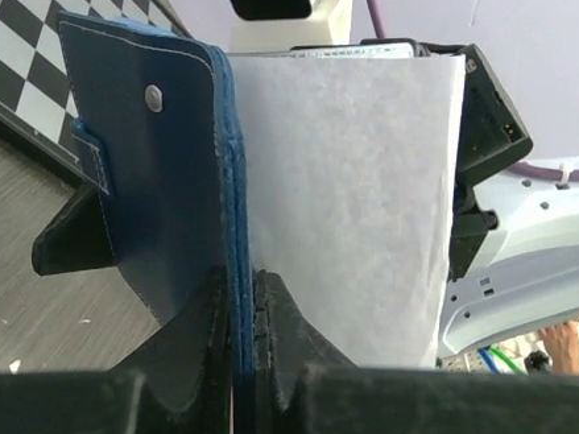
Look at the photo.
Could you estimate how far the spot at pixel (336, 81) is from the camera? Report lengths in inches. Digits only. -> 5.3
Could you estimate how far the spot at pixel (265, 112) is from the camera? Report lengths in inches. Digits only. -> 5.3
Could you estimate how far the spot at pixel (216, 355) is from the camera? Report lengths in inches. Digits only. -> 3.4
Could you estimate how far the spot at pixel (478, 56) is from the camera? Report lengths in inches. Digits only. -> 11.1
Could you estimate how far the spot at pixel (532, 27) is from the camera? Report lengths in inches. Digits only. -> 27.2
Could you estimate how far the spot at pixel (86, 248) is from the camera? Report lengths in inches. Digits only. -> 8.5
